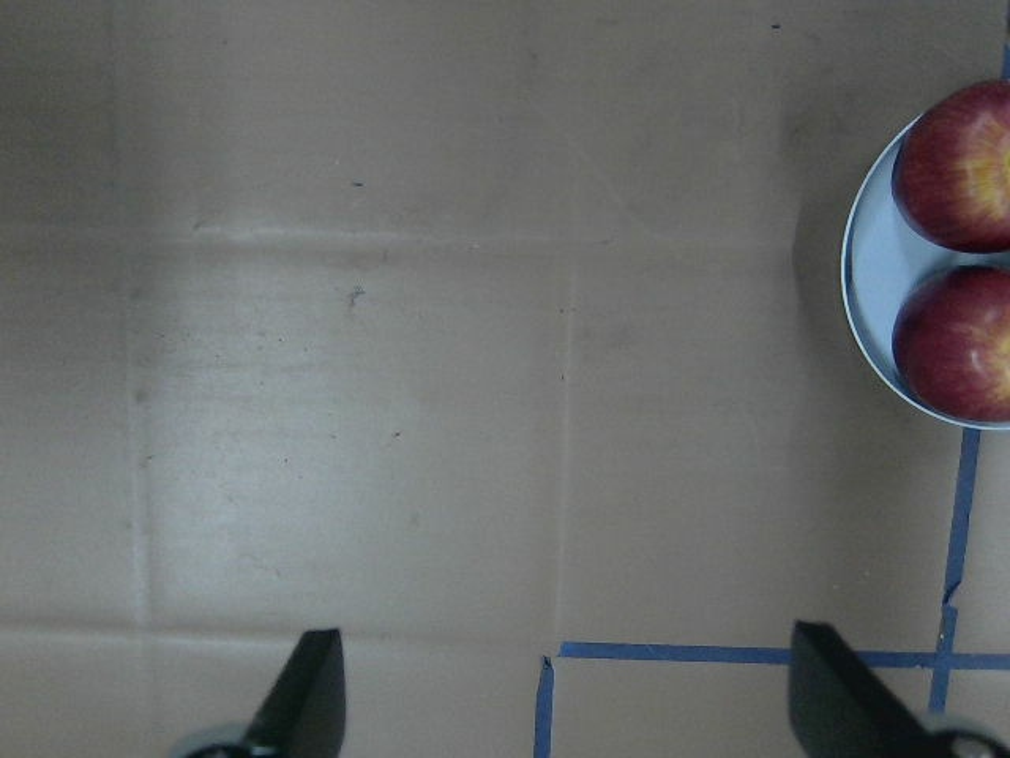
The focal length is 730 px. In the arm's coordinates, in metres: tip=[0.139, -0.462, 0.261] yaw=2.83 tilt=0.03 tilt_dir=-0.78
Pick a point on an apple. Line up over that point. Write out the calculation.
Apple: at (952, 166)
Going straight down, the gripper lands at: (544, 445)
Offset right in the image ≈ 0.185 m
Offset up in the image ≈ 0.139 m
Image right, in the arm's axes = (cos(yaw), sin(yaw)) = (cos(2.83), sin(2.83)) = (-0.952, 0.307)
Image up, in the arm's axes = (-sin(yaw), cos(yaw)) = (-0.307, -0.952)
Move = offset right × image right + offset up × image up = 0.185 × (-0.952, 0.307) + 0.139 × (-0.307, -0.952) = (-0.219, -0.076) m
Goal = tip + move = (0.139, -0.462) + (-0.219, -0.076) = (-0.080, -0.538) m
Distance to move = √((-0.219)² + (-0.076)²) = 0.232 m
Lined up to begin with (within 0.02 m)? 0.232 ≥ 0.02, so no
